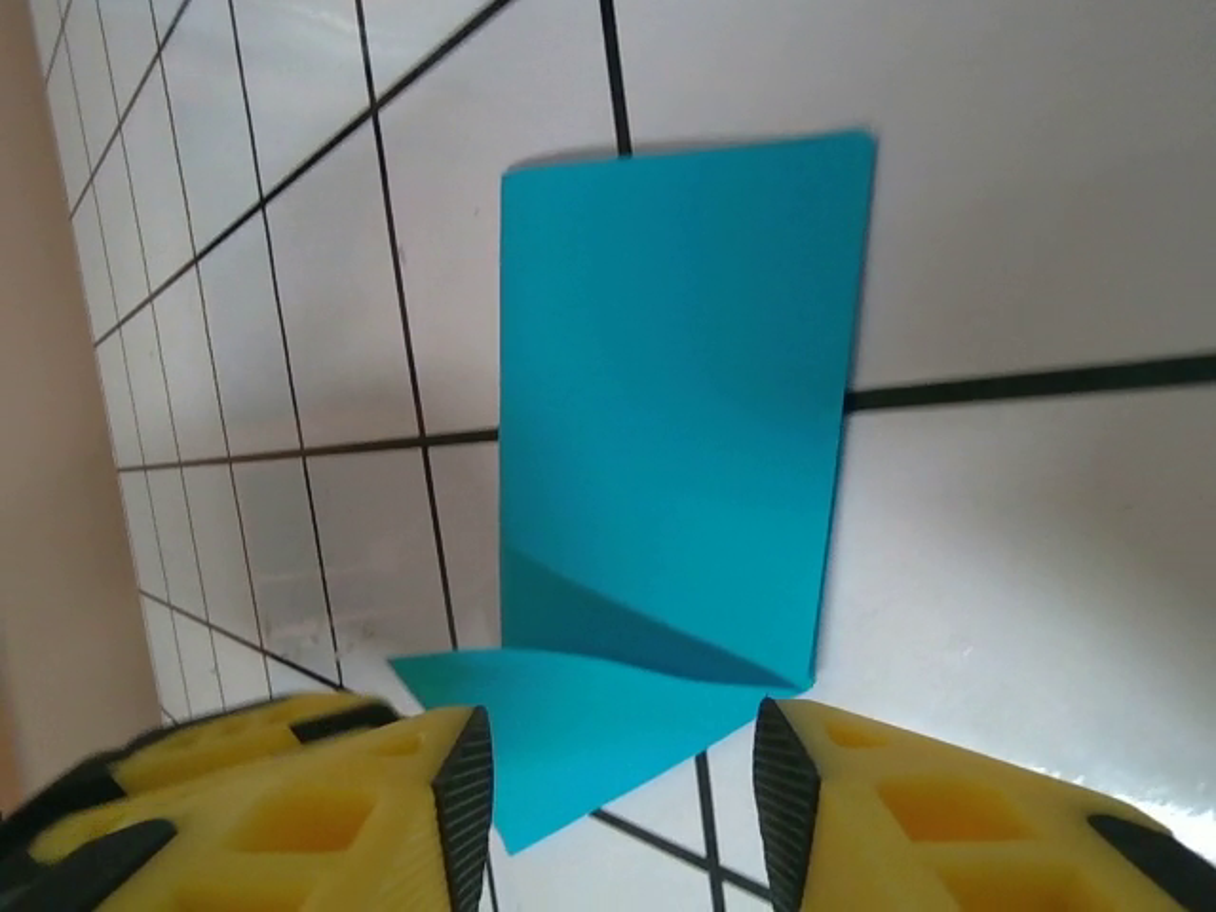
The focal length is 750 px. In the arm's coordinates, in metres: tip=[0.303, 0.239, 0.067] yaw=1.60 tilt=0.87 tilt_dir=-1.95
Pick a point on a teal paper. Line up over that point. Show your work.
Teal paper: pixel (681, 285)
Going straight down, the gripper lands at: (859, 625)
Error right in the picture ≈ -0.038 m
Error up in the picture ≈ 0.060 m
Picture right, in the arm's axes = (cos(yaw), sin(yaw)) = (cos(1.60), sin(1.60)) = (-0.029, 1.000)
Picture up, in the arm's axes = (-sin(yaw), cos(yaw)) = (-1.000, -0.029)
Move = error right * picture right + error up * picture up = -0.038 * (-0.029, 1.000) + 0.060 * (-1.000, -0.029) = (-0.059, -0.040) m
Target = tip + move = (0.303, 0.239) + (-0.059, -0.040) = (0.244, 0.199) m
Length of the move = sqrt((-0.059)^2 + (-0.040)^2) = 0.071 m
Lined up before the move (within 0.02 m)? 0.071 >= 0.02, so no
